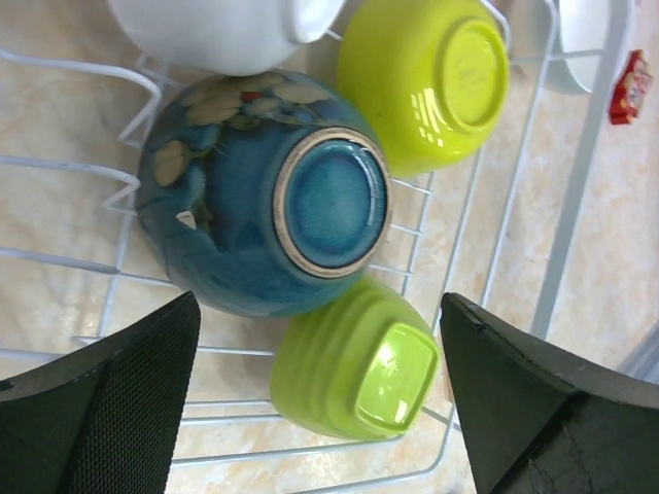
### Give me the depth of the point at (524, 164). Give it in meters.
0.420 meters

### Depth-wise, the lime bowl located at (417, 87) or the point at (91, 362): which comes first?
the point at (91, 362)

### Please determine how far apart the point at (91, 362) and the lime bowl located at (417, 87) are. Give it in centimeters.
19.4 centimeters

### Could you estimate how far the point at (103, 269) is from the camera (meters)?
0.216 meters

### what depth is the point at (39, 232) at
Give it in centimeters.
19.9 centimeters

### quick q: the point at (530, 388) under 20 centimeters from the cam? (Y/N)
Y

